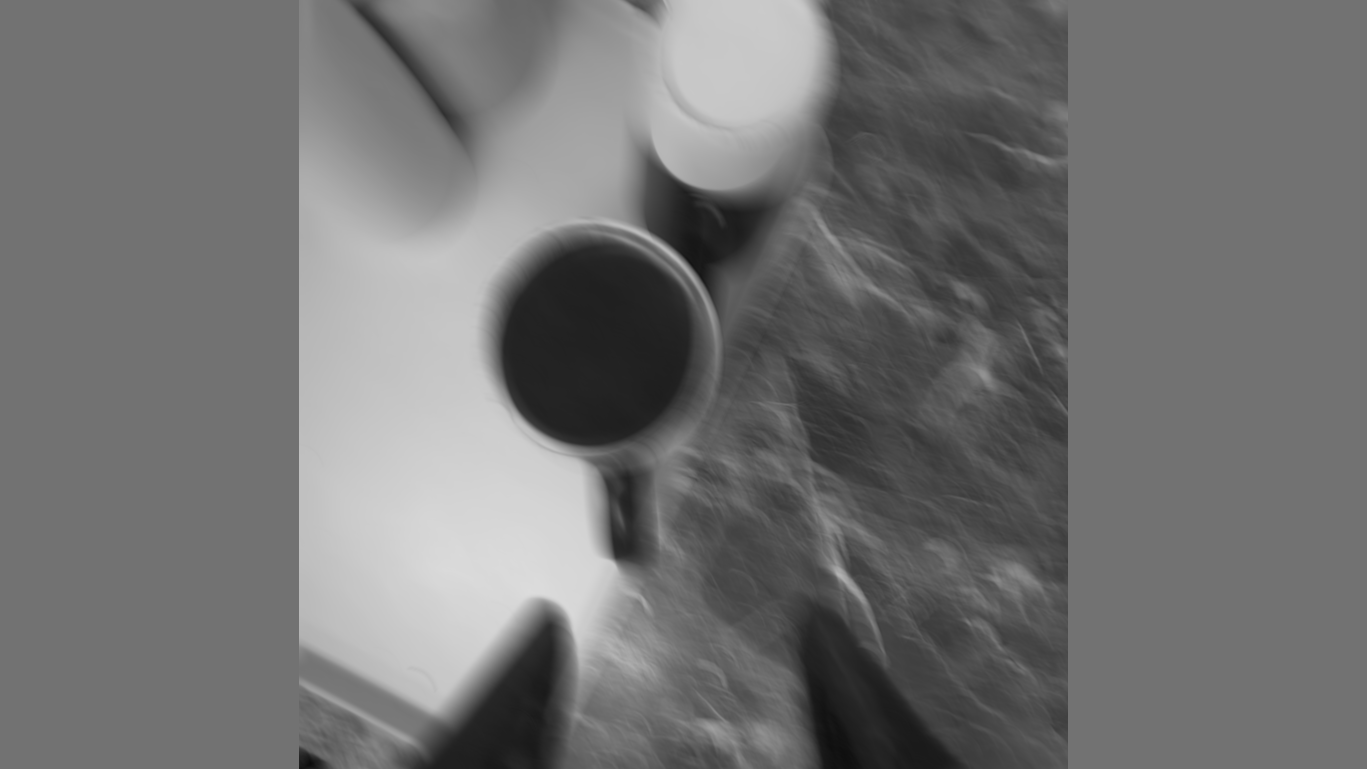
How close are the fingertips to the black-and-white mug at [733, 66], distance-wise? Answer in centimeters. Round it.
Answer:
Approximately 17 cm.
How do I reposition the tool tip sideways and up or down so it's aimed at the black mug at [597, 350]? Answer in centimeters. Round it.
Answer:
Left by 3 cm, up by 3 cm.
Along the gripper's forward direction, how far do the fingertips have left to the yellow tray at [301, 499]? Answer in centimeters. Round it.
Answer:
Approximately 12 cm.
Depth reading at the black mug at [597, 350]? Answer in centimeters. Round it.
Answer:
Approximately 15 cm.
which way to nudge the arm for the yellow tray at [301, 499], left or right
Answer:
Left.
